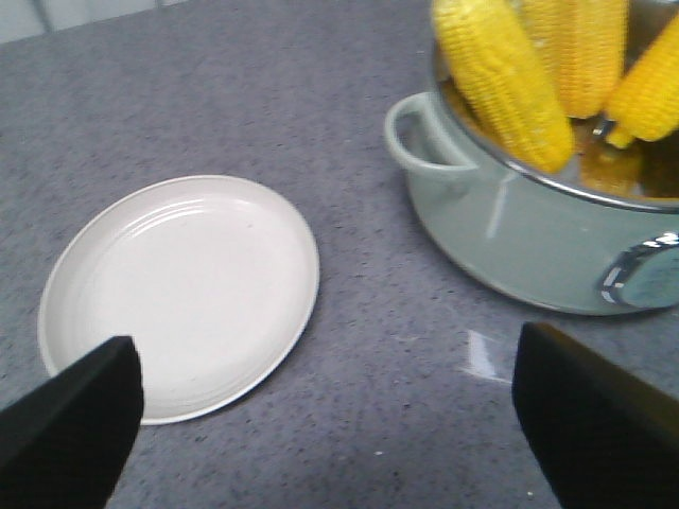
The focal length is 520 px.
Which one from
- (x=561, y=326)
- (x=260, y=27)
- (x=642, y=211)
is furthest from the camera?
(x=260, y=27)

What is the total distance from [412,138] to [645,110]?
6.20 inches

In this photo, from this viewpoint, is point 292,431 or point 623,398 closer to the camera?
point 623,398

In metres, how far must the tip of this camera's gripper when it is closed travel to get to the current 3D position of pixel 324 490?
0.242

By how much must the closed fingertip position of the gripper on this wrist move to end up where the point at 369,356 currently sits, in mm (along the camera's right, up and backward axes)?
(30, -58, -253)

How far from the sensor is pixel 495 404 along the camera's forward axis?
35.0 centimetres

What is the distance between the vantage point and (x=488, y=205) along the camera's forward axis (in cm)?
31.6

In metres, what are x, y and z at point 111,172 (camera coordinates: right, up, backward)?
(-0.197, 0.055, -0.487)

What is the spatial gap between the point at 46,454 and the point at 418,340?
0.324 meters

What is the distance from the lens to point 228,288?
1.314 feet

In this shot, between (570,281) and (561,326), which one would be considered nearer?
(570,281)

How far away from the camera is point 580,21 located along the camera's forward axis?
1.201ft

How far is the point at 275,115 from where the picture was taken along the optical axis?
0.524 meters

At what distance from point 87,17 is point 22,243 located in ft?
1.067

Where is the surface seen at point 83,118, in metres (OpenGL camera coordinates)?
(-0.244, 0.115, -0.534)

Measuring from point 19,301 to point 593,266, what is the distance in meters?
0.408

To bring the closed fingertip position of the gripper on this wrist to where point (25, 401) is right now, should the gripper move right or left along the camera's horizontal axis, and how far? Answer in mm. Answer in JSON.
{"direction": "left", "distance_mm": 50}

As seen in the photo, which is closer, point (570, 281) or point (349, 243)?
point (570, 281)

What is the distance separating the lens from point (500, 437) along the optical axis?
339 mm

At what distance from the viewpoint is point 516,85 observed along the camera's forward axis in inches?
12.58

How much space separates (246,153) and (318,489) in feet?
0.969

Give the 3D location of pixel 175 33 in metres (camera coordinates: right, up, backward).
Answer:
(-0.174, 0.229, -0.612)

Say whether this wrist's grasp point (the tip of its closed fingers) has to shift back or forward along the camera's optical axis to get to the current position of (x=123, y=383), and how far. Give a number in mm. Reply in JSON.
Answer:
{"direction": "back", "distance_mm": 20}

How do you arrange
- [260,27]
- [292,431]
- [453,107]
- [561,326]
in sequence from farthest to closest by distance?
1. [260,27]
2. [561,326]
3. [292,431]
4. [453,107]

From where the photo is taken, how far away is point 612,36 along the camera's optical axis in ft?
1.205

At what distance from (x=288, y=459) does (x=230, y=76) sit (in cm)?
39.0

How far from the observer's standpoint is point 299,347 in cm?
37.8
